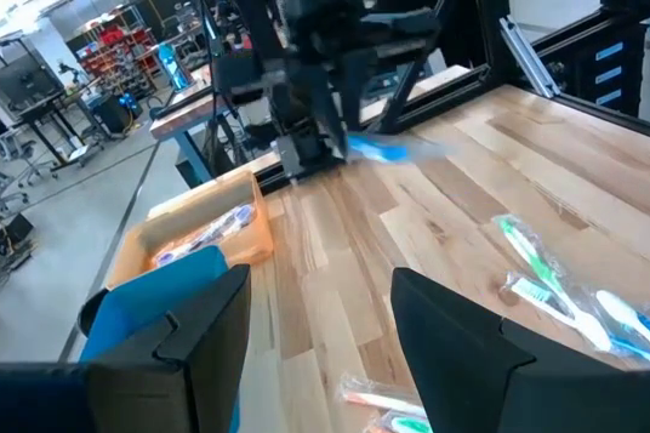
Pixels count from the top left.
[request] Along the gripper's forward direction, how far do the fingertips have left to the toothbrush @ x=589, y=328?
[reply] 0.164 m.
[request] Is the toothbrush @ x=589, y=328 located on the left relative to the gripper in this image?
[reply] No.
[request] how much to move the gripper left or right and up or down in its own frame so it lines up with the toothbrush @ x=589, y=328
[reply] 0.224 m right, 0.128 m down.
